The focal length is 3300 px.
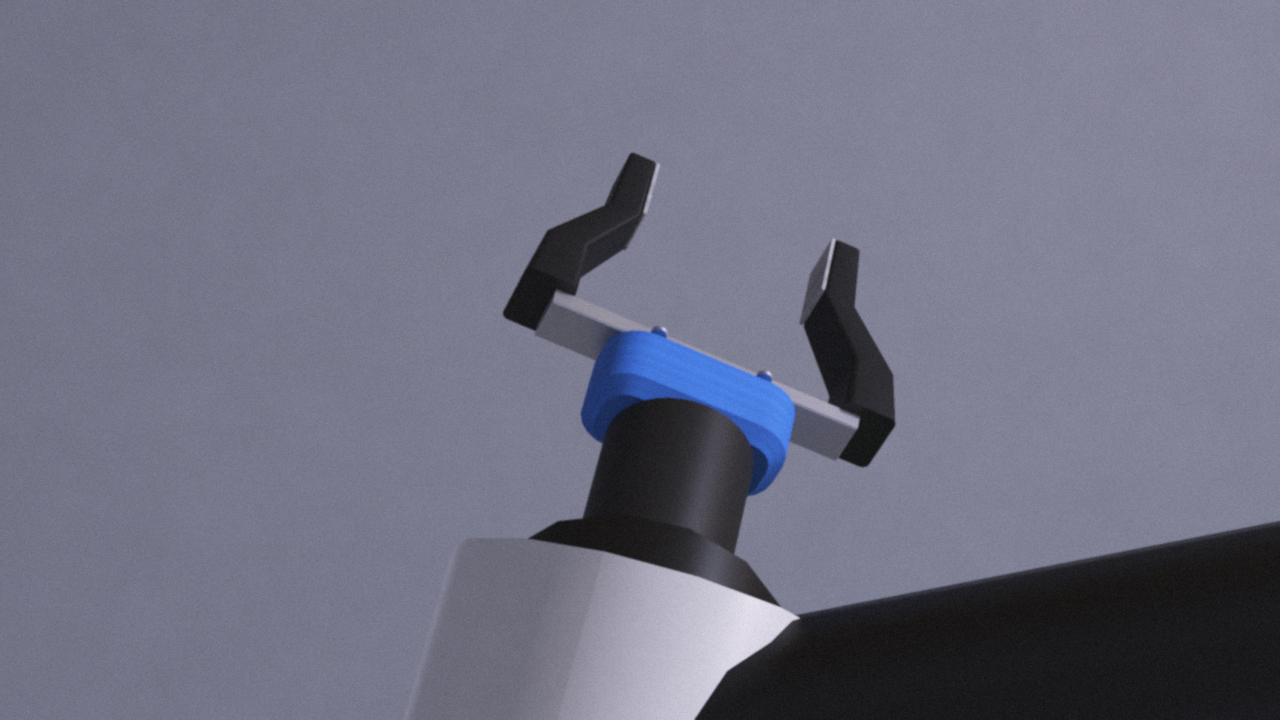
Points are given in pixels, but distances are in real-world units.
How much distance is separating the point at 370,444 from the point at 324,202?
173 millimetres

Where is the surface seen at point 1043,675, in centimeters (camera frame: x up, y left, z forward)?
(-7.6, -9.7, 79.4)

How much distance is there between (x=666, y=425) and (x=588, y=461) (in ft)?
4.15

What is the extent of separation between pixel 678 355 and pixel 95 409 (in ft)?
4.28

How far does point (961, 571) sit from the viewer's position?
2.18m

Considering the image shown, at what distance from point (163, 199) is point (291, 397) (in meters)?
0.17

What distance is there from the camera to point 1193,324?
2.23 m

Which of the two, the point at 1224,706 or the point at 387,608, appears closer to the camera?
the point at 1224,706

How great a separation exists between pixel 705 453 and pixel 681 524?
30mm

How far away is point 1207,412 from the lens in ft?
7.25

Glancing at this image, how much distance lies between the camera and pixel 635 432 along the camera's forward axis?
0.94 m

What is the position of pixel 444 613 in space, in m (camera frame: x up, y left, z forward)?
(-0.066, 0.051, 0.854)

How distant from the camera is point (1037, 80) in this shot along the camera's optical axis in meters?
2.27

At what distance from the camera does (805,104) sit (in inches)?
89.23

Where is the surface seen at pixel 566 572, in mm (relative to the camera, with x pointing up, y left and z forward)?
(-53, 18, 828)

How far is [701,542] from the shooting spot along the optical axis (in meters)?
0.88

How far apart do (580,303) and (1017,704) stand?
0.23 m

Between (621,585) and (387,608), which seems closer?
(621,585)

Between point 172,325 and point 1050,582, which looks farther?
point 172,325

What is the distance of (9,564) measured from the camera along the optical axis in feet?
7.16

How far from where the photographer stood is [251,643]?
2.17 m
